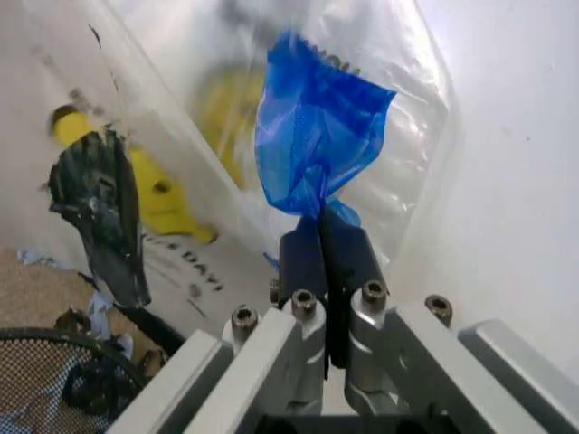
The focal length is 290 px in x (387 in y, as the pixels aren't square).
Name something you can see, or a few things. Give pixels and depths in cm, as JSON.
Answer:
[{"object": "bag", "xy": [217, 99], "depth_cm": 31.5}]

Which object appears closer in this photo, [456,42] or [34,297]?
[456,42]

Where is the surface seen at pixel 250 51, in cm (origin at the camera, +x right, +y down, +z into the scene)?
(-3.7, -12.8, 29.9)

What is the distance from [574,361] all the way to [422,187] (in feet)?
0.688

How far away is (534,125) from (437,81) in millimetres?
93

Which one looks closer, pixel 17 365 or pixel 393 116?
pixel 393 116

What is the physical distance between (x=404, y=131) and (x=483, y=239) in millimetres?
124

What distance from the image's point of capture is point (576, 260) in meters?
0.283

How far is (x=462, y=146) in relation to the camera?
29.4cm

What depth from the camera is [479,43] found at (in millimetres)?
269

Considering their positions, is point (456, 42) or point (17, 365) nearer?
point (456, 42)

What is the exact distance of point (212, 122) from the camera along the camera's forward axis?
0.321 meters

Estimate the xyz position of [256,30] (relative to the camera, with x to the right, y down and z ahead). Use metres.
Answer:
(-0.030, -0.142, 0.294)

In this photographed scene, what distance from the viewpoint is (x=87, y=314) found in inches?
21.26

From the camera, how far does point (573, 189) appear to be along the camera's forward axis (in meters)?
0.270

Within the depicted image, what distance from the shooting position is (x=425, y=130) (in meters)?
0.284

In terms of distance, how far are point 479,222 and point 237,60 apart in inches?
11.11

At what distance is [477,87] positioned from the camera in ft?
0.912
